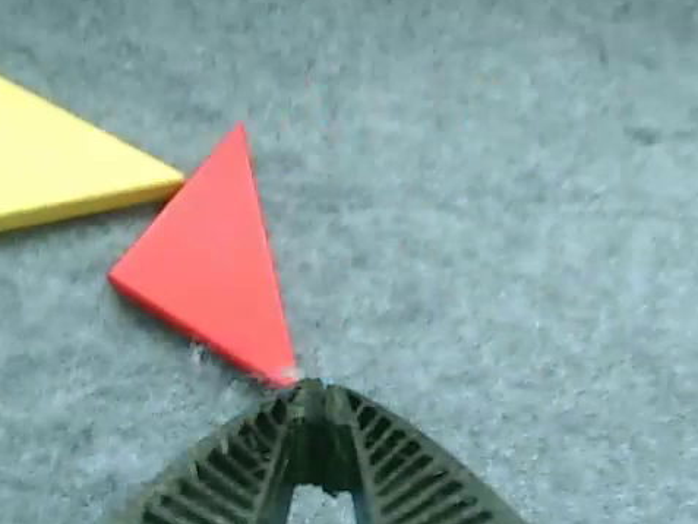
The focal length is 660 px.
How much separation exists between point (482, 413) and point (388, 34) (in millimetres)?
154

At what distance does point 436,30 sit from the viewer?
272 mm

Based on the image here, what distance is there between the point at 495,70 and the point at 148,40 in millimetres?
134

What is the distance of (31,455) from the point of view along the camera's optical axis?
0.18 m

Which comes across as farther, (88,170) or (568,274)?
(568,274)

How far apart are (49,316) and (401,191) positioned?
0.396ft

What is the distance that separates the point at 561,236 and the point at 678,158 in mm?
69

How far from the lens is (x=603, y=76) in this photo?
0.28 m

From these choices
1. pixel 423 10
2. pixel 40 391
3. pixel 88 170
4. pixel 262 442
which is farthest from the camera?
pixel 423 10

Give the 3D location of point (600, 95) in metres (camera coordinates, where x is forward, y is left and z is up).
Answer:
(0.271, -0.104, 0.068)

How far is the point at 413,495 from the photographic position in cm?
9.5

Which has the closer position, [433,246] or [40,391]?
[40,391]

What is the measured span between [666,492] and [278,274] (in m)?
0.14

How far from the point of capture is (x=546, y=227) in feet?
0.78

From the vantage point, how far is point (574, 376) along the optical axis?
214 millimetres

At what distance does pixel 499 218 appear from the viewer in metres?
0.24

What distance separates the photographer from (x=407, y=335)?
21.1 centimetres

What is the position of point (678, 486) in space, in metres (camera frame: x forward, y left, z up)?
(0.204, -0.103, -0.070)

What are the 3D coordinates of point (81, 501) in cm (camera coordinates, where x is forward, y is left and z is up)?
(17.7, 7.1, -6.4)

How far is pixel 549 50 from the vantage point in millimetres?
277

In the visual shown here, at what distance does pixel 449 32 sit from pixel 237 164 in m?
0.11

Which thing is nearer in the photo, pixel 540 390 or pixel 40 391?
pixel 40 391

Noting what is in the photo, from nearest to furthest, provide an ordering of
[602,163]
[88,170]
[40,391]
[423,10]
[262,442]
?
[262,442], [40,391], [88,170], [602,163], [423,10]
